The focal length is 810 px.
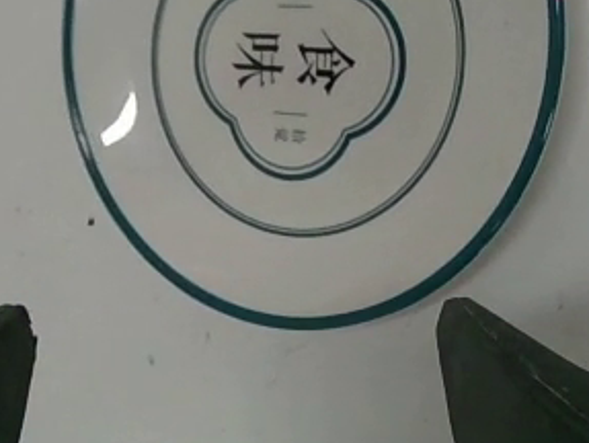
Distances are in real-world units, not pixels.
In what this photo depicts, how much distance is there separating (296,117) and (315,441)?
11.7cm

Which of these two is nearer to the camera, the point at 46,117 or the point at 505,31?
the point at 505,31

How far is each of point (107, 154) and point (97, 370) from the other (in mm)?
94

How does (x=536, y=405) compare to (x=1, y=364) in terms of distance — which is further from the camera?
(x=1, y=364)

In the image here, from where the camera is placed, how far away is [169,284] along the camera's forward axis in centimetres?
31.7

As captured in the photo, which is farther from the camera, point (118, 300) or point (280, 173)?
point (118, 300)

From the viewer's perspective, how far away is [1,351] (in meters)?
0.130

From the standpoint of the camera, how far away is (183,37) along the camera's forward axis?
0.293m

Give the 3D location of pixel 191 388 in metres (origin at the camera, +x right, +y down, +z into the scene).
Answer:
(-0.041, 0.066, 0.321)

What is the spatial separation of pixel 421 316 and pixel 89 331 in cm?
15.2

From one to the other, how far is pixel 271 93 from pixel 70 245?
120 millimetres

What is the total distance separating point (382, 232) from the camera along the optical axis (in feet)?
0.876

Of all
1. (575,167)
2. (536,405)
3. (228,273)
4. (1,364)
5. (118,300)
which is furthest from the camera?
(118,300)

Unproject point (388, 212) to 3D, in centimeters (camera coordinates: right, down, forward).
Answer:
(3.0, -0.3, 26.5)

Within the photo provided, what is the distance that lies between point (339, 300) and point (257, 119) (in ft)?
0.226

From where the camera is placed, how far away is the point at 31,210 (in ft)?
1.146

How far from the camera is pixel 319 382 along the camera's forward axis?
0.290 metres

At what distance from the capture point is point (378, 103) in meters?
0.260

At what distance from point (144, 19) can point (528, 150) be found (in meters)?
0.149

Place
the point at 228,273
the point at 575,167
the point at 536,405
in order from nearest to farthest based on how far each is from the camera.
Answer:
the point at 536,405 → the point at 575,167 → the point at 228,273

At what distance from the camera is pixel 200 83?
29.3cm

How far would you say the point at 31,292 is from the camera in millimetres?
358

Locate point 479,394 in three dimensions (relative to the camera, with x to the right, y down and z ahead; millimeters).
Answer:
(28, 26, 123)
